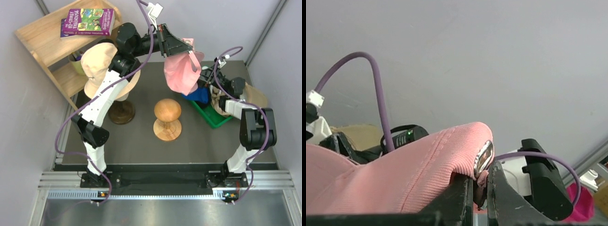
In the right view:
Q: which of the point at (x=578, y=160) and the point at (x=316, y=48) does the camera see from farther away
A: It's the point at (x=578, y=160).
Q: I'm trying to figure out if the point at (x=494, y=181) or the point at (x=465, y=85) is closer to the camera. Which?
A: I'd say the point at (x=494, y=181).
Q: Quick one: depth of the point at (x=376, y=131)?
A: About 65.5 cm.
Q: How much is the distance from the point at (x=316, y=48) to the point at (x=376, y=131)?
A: They're about 24.0 cm apart.
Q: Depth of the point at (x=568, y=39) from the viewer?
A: About 64.1 cm from the camera.
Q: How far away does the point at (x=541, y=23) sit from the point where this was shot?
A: The camera is 62.5 cm from the point at (x=541, y=23).
